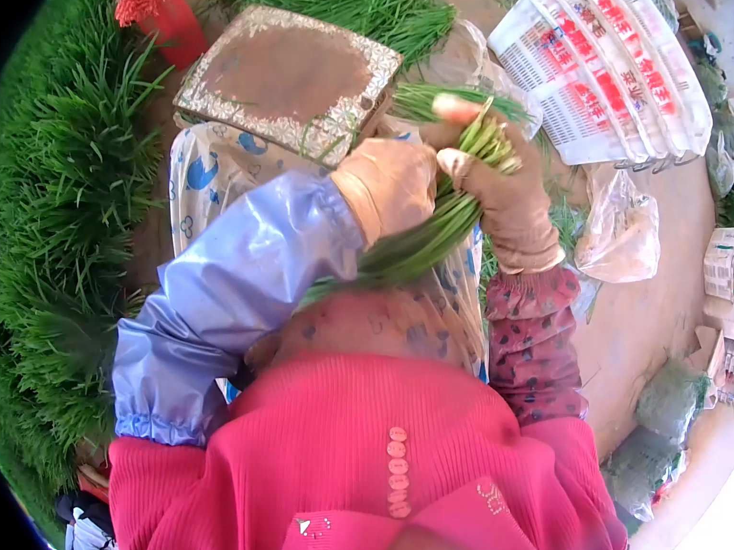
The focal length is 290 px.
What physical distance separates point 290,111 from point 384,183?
42.2cm

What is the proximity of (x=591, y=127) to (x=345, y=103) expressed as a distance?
74.8 centimetres

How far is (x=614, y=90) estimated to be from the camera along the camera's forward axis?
0.450 metres

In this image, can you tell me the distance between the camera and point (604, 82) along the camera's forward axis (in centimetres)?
46.7

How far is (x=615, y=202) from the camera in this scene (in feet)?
2.658

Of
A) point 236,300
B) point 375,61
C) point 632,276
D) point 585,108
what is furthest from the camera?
point 632,276

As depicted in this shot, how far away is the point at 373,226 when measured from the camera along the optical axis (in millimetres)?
216

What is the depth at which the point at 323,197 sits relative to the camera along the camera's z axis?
200 mm

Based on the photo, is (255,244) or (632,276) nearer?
(255,244)

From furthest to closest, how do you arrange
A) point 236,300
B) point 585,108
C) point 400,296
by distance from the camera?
1. point 585,108
2. point 400,296
3. point 236,300

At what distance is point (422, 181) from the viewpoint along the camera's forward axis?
214 millimetres

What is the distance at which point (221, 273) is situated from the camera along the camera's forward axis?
18.9 centimetres

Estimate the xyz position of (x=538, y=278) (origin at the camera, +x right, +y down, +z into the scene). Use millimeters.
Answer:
(152, 4, 230)

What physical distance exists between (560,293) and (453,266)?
178 millimetres

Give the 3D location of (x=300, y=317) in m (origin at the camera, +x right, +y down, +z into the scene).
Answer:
(-0.069, 0.044, 0.297)

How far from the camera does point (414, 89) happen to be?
74.5 cm

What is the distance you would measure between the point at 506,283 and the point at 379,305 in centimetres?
13.5

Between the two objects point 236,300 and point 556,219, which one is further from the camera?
point 556,219

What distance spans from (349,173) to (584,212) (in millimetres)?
1064

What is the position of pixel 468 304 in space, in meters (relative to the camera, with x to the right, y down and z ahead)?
(0.139, 0.041, 0.386)

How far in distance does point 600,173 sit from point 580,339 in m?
0.700

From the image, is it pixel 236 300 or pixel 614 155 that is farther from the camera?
pixel 614 155

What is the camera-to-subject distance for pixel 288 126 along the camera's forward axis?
50.1 centimetres
